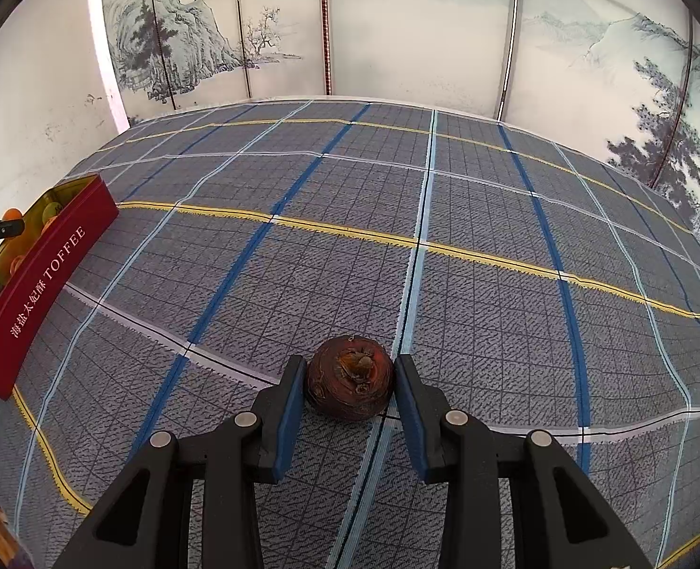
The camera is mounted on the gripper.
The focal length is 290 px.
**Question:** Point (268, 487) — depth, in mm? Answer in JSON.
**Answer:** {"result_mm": 94}

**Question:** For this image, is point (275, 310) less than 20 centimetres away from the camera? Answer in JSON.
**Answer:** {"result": true}

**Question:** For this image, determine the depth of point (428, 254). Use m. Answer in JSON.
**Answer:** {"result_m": 0.177}

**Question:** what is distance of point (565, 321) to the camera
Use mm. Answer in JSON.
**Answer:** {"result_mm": 142}

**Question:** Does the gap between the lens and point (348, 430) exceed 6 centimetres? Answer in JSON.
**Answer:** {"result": true}

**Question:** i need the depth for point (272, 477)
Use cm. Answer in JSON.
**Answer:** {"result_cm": 6.0}

